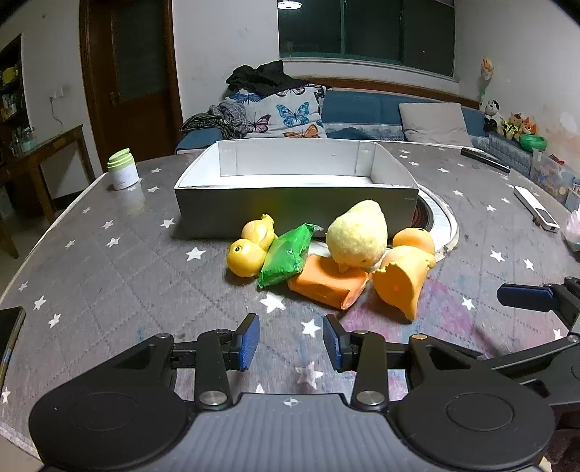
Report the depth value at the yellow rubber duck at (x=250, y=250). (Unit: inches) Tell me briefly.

The depth is 10.1 inches.

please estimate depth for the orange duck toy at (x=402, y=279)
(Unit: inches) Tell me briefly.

Close to 8.1 inches.

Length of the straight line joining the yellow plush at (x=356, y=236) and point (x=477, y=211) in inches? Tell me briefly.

Approximately 12.5 inches.

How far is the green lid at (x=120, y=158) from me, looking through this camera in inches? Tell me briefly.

18.2 inches or so.

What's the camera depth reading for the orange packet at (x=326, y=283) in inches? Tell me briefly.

Somewhere near 9.1 inches.

